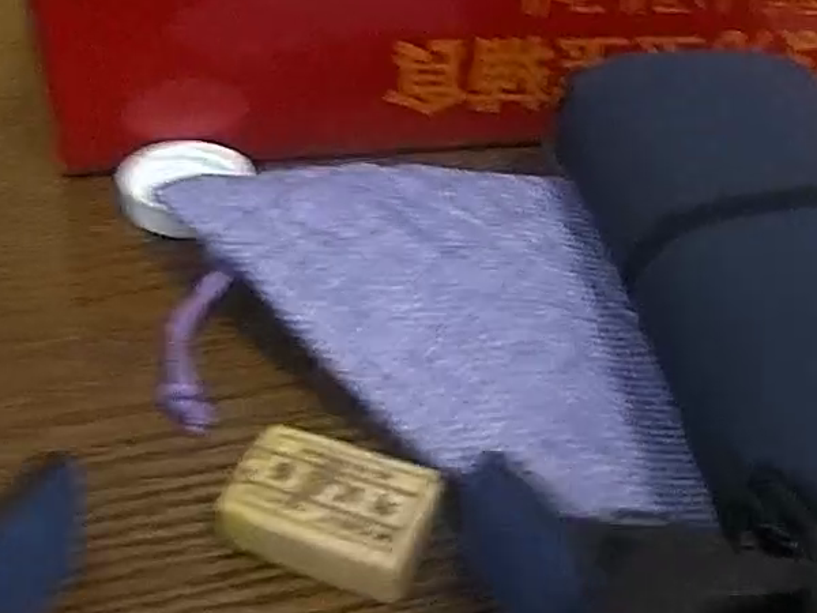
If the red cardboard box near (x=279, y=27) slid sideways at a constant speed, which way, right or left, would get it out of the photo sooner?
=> left
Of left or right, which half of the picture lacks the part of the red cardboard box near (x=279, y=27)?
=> right
